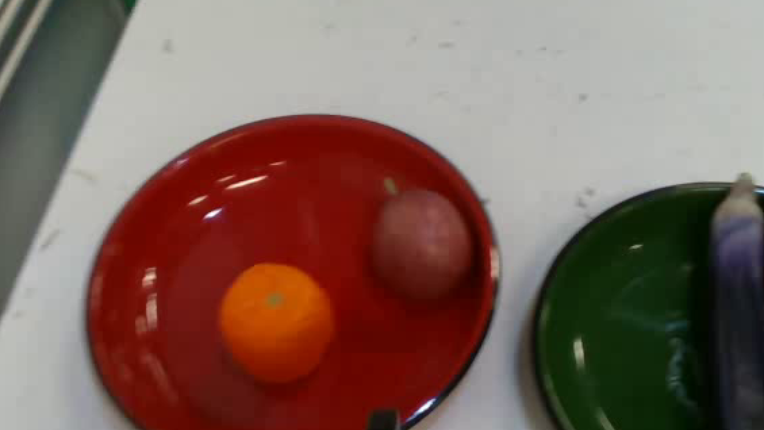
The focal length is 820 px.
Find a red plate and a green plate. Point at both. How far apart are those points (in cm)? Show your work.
Red plate: at (169, 369), depth ≈ 46.8 cm
Green plate: at (617, 354), depth ≈ 46.8 cm
Offset in the image plane ≈ 25.5 cm
Depth offset = 46.8 − 46.8 = 0.0 cm
Straight-line distance = √(offset in the image plane² + depth offset²) = √(25.5² + 0.0²) = 25.5 cm
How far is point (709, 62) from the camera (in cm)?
59.3
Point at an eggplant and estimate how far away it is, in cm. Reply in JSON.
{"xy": [741, 300], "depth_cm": 45.0}
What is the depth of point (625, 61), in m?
0.60
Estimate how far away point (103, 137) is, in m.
0.58
